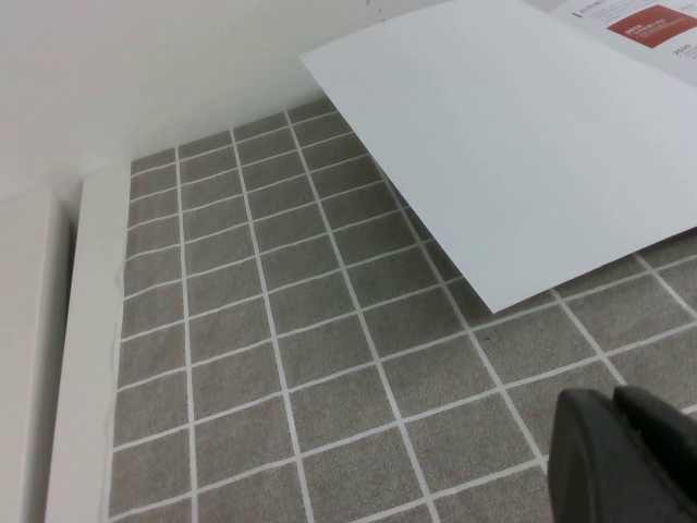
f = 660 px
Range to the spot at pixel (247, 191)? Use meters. 0.488
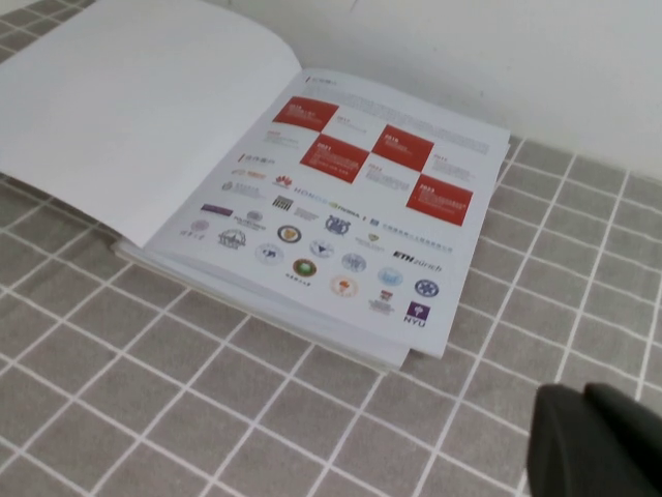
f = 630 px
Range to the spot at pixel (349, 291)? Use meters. 0.428
